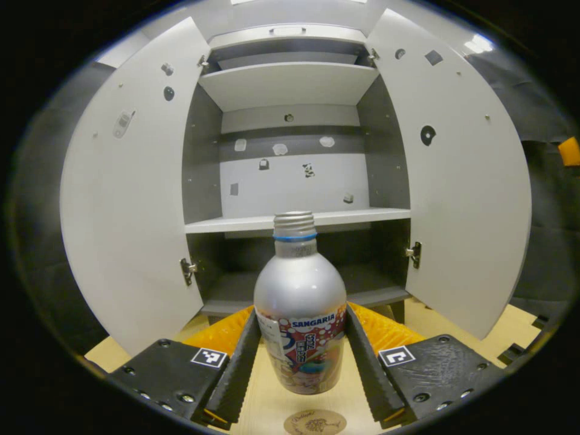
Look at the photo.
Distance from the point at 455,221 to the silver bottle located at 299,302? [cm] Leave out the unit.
26.0

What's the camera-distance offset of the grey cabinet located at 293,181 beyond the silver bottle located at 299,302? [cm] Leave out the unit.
50.2

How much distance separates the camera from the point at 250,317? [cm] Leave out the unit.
11.4

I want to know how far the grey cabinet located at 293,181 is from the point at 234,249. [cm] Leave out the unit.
29.9

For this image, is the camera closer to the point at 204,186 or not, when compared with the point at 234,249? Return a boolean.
True

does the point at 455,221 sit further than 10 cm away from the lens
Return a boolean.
True

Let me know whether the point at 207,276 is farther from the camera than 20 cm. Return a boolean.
True

